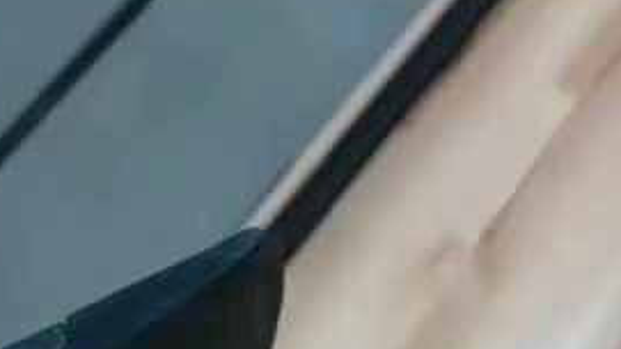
The distance between the camera and the spot at <480, 28> comes out to fifty-two centimetres.
Of the spot at <496, 40> and the spot at <179, 141>, the one nearer the lens is the spot at <496, 40>.
From the lens, the spot at <138, 53> is about one hundred ninety-eight centimetres away.
From the lens, the spot at <530, 97> is about forty-eight centimetres away.
Along the camera's viewing axis, the spot at <182, 109> is one hundred eighty-four centimetres out.
Going straight from the spot at <182, 109> to the spot at <496, 40> covers one hundred forty centimetres.
From where the picture was taken, the spot at <413, 152> is about forty-nine centimetres away.
The distance of the spot at <480, 28> from the spot at <413, 152> is about ten centimetres.
